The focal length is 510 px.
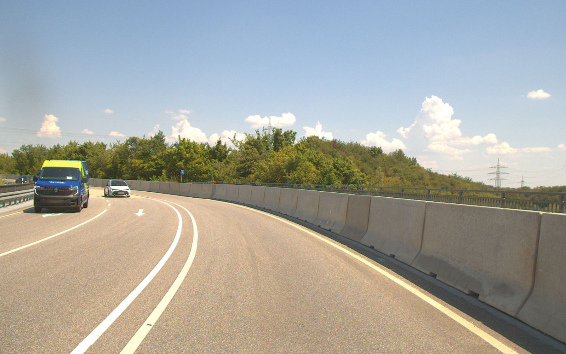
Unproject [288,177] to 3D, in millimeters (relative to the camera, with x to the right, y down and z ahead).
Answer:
(496, 82, 42882)

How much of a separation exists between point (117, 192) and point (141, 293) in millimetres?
38817

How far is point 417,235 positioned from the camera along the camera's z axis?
30.6 ft

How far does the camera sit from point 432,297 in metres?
6.72

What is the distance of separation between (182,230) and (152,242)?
3.25 meters

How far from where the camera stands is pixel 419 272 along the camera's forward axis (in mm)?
8530

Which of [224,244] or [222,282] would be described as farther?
[224,244]

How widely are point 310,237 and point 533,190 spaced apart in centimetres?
573

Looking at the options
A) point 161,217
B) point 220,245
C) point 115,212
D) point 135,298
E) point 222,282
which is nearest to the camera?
point 135,298

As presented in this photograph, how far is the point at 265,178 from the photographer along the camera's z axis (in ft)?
148

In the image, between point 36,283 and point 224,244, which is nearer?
point 36,283

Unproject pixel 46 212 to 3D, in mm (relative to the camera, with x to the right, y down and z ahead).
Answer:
(-11019, 1595, 23825)

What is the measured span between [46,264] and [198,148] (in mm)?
67401

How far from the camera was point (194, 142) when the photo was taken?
78.0 metres

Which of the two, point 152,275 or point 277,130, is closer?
point 152,275

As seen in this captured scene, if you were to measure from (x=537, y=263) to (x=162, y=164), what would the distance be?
3005 inches

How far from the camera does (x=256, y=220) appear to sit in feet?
65.3

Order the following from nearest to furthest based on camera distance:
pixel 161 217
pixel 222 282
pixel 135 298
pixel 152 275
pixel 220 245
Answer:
pixel 135 298
pixel 222 282
pixel 152 275
pixel 220 245
pixel 161 217

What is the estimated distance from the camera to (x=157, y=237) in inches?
545

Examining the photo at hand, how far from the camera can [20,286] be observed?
24.3ft

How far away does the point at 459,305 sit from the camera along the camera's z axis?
6.31 metres

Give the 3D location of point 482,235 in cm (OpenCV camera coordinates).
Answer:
(272, 75, 691)

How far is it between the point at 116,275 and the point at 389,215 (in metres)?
5.81
